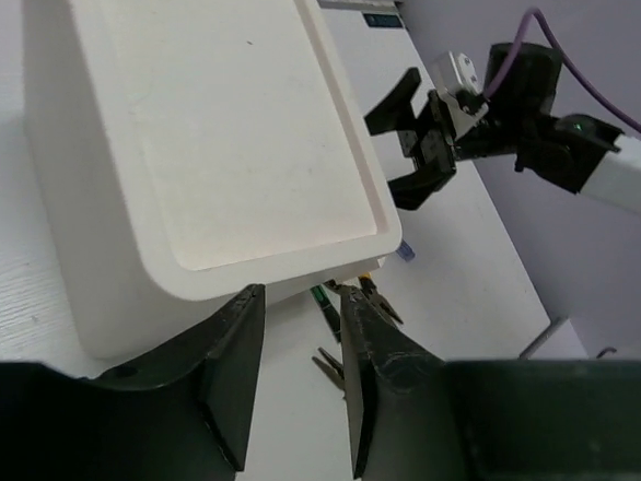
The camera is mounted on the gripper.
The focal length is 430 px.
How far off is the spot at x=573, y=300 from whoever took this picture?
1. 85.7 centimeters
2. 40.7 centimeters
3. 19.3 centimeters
1.
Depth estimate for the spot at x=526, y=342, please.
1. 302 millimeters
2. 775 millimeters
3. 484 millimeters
2.
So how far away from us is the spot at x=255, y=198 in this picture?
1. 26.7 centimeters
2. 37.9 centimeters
1.
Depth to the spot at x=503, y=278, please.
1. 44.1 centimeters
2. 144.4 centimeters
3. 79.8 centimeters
3.
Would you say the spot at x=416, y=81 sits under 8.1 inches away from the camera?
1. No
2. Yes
1.
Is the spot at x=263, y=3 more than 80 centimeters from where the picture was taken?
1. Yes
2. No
2.
